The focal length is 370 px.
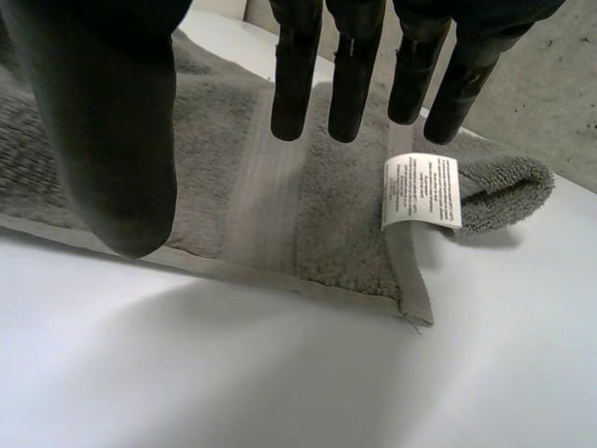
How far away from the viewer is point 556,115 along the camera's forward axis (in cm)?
53.1

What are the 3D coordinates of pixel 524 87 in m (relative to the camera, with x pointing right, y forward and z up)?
(0.347, 0.550, 0.202)

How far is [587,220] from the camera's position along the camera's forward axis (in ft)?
1.411

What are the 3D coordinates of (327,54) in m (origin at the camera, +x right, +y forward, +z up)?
(0.069, 0.781, 0.355)

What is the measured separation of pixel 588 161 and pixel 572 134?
1.69 inches

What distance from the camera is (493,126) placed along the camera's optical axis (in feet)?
1.935

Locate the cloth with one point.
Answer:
(233, 168)

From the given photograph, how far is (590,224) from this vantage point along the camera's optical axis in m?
0.423

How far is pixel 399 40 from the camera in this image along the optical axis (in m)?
0.669

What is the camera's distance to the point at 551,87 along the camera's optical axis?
1.731 feet

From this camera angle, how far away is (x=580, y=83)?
50.5 centimetres

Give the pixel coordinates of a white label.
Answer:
[422, 190]

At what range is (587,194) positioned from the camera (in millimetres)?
493
